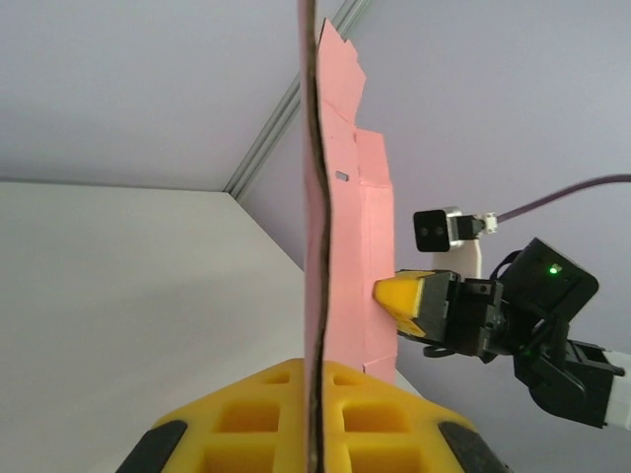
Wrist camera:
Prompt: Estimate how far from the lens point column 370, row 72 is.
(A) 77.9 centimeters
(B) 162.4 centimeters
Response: A

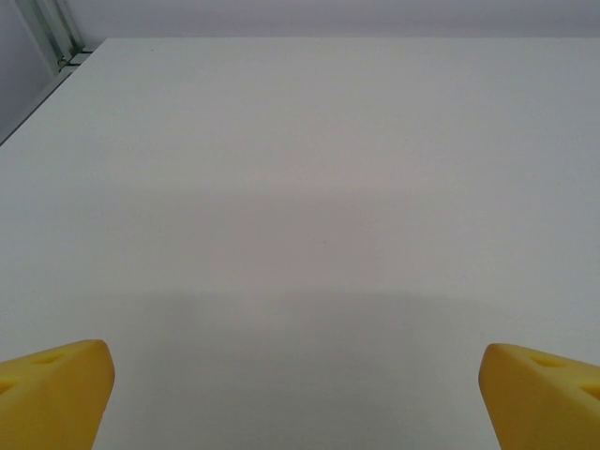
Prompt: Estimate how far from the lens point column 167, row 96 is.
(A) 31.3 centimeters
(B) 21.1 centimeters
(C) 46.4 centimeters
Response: A

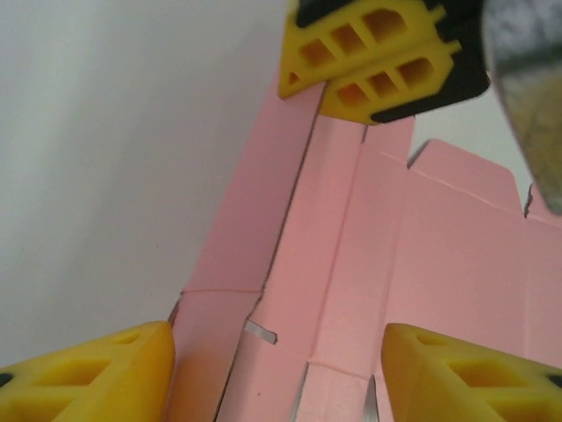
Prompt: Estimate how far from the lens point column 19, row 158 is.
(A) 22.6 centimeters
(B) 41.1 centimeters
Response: A

